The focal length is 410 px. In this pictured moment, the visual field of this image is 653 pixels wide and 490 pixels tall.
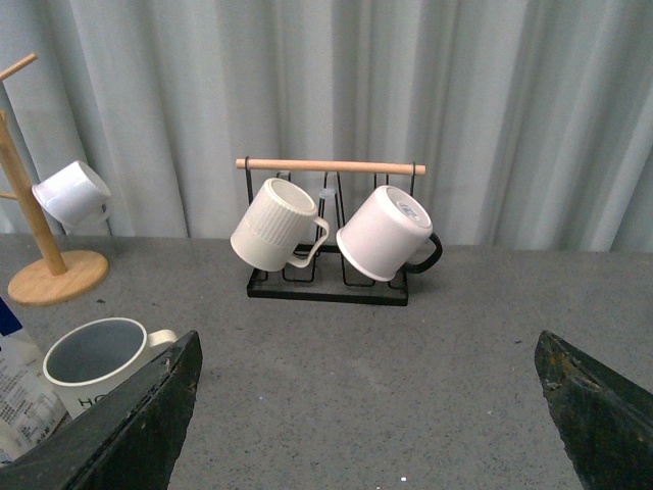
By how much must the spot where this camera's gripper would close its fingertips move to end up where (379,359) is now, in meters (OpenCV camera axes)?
(0.053, 0.106, 0.372)

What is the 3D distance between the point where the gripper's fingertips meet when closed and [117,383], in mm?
314

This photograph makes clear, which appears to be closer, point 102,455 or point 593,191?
point 102,455

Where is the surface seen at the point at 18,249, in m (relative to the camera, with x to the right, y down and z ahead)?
(-0.531, 0.000, 0.693)

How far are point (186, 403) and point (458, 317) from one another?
49.5cm

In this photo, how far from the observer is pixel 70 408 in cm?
34.4

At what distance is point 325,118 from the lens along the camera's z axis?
60.7 cm

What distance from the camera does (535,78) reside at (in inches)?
23.45

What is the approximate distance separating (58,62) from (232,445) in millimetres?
598

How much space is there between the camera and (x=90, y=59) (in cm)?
55.3

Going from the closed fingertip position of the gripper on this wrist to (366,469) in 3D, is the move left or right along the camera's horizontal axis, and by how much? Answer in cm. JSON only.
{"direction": "right", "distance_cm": 2.8}

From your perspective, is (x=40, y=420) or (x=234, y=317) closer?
(x=40, y=420)

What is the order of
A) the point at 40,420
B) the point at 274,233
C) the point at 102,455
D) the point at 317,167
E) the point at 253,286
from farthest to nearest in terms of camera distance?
the point at 253,286, the point at 317,167, the point at 274,233, the point at 40,420, the point at 102,455

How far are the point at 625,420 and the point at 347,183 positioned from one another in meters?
0.54

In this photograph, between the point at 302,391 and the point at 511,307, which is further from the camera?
the point at 511,307

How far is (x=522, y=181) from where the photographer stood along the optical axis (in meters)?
0.68

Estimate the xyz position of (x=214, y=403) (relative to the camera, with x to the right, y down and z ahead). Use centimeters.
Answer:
(-11.7, 16.0, 42.0)

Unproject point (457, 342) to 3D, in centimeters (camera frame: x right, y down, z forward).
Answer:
(16.0, 11.4, 49.7)

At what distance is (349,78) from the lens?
0.60 m

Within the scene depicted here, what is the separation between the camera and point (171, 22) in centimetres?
55.9

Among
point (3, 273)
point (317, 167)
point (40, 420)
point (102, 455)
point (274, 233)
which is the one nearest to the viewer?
point (102, 455)

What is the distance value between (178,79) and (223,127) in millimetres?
95

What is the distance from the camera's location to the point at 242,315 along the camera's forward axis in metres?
0.54

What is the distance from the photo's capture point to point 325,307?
0.56 m

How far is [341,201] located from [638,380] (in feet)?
1.33

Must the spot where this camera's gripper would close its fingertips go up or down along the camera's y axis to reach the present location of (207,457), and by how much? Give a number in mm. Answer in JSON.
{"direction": "down", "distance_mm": 168}

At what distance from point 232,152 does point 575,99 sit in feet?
1.68
